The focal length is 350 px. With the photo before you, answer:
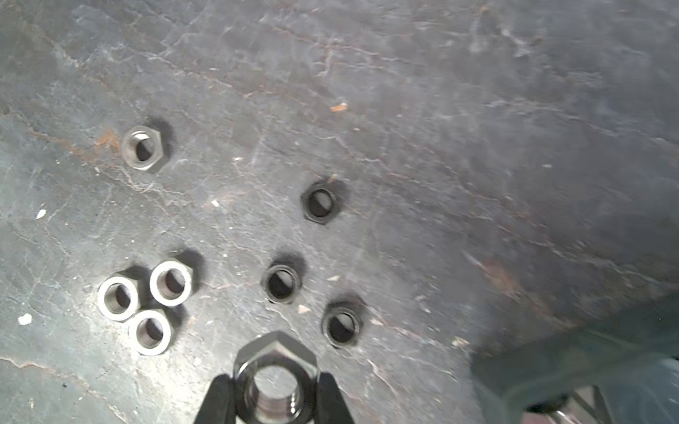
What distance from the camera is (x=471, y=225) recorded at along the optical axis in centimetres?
21.8

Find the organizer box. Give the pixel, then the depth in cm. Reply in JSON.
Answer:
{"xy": [570, 371], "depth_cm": 17.2}

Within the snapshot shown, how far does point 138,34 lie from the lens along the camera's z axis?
197 millimetres

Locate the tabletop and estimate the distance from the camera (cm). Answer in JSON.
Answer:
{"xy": [489, 62], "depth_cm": 22.3}

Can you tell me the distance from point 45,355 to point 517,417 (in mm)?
246

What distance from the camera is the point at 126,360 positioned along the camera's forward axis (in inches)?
7.45

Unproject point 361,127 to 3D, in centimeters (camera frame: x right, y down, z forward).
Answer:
(1.1, -4.6, 21.2)

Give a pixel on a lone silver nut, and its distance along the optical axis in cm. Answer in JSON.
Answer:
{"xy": [145, 150], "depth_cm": 19.4}

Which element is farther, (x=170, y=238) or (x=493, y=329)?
(x=493, y=329)

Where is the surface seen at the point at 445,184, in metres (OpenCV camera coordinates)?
(0.058, -0.015, 0.217)

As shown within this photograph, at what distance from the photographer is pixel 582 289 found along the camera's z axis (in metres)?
0.23

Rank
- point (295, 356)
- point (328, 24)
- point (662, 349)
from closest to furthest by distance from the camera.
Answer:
point (295, 356)
point (662, 349)
point (328, 24)

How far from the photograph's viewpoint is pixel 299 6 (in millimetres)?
210

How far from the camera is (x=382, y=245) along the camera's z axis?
0.693 ft

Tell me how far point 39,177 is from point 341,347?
0.20 m

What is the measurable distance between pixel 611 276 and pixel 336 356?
15.7cm

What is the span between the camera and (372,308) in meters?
0.21

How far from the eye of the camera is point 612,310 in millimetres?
226

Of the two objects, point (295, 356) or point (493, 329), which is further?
point (493, 329)

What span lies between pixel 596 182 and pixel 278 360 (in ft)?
0.70

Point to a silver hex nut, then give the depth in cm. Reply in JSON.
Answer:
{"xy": [275, 362], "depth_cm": 9.1}
